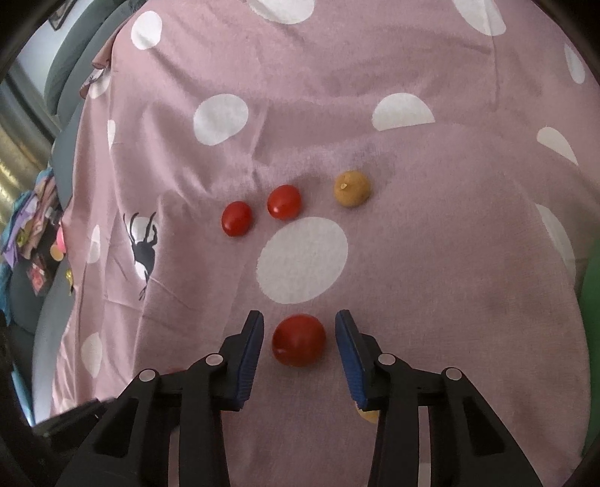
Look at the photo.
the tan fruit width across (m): 0.027
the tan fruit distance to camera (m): 0.154
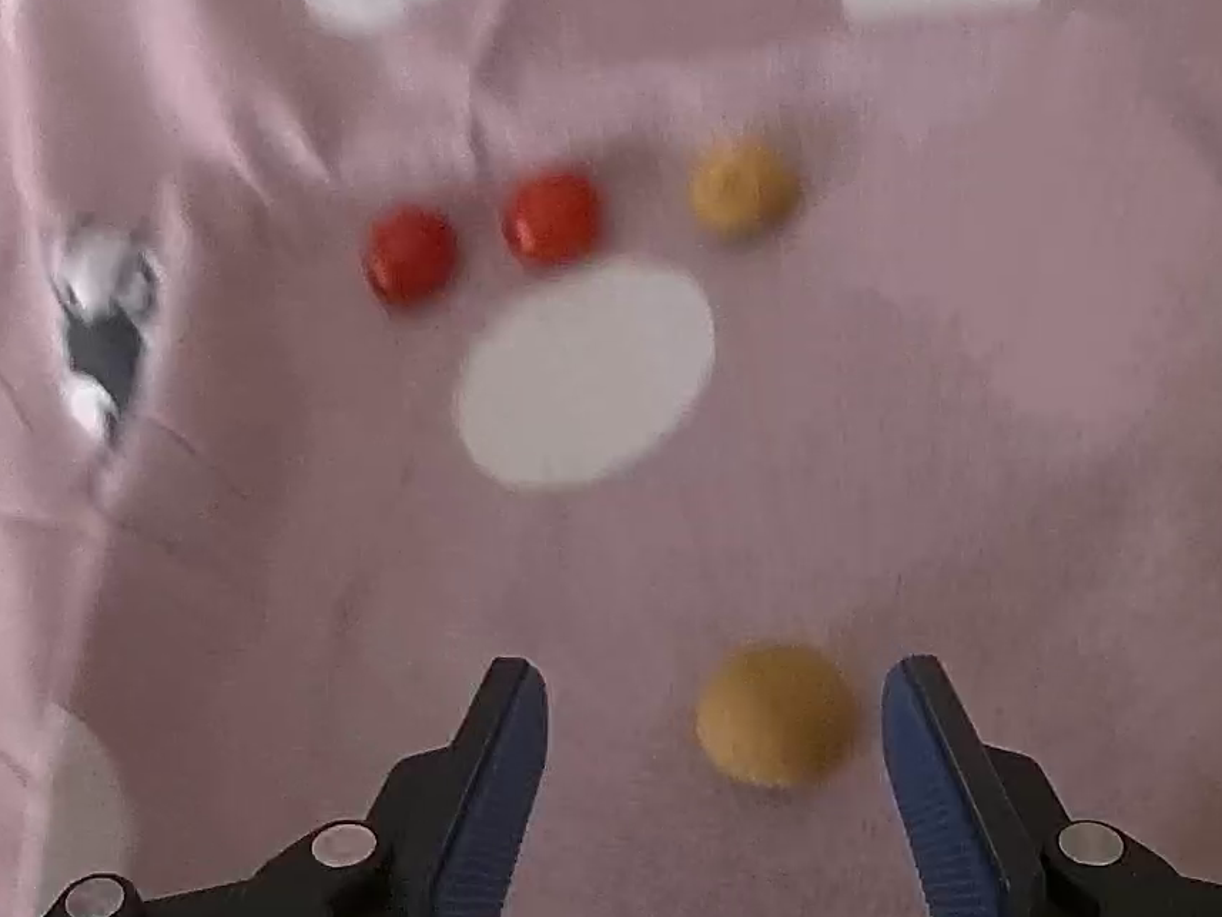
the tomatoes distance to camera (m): 0.234
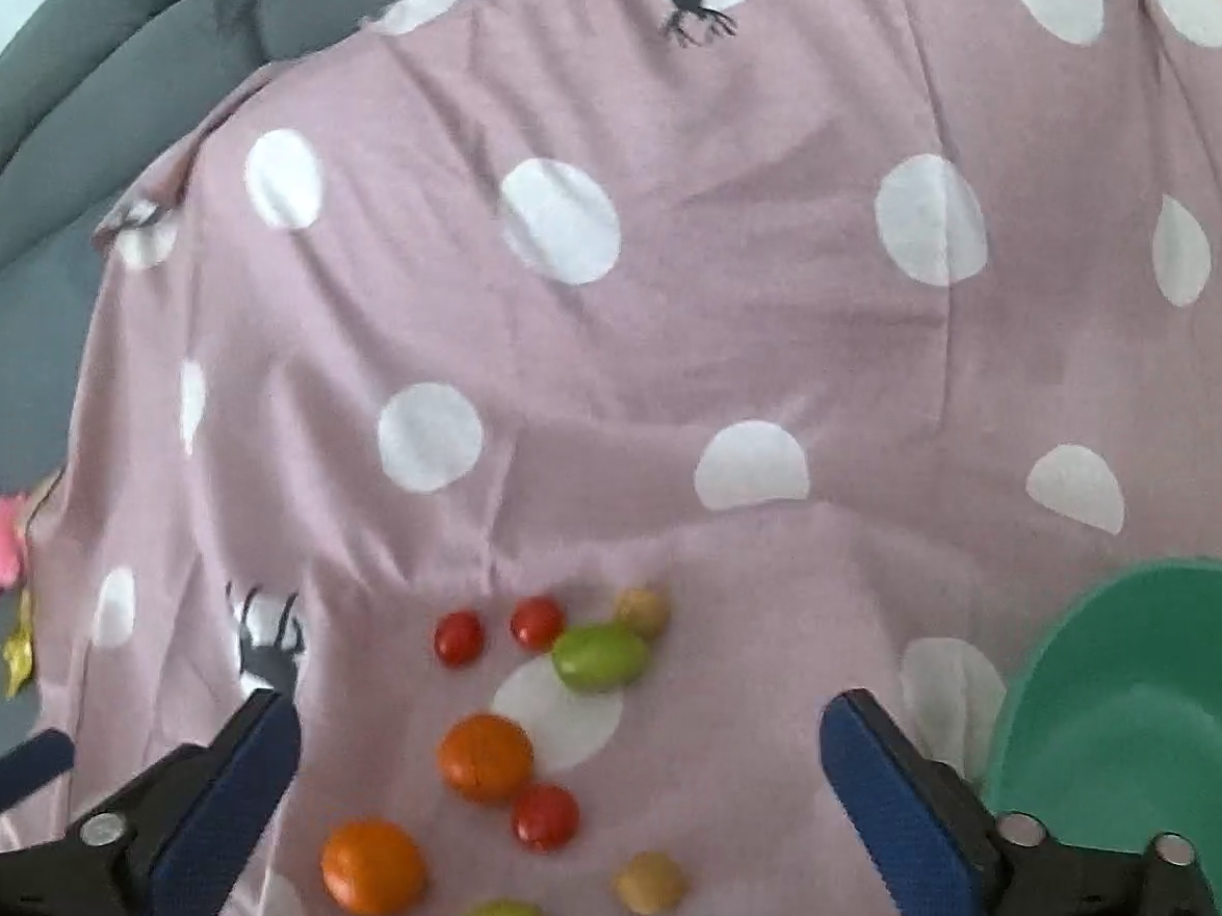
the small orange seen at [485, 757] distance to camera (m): 0.263
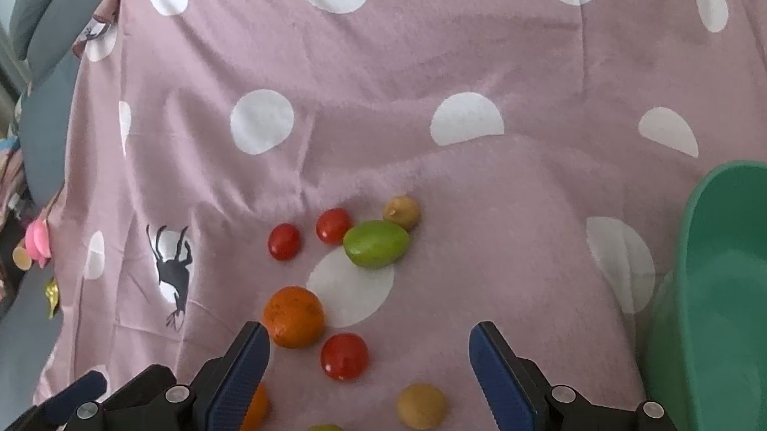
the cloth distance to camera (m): 0.260
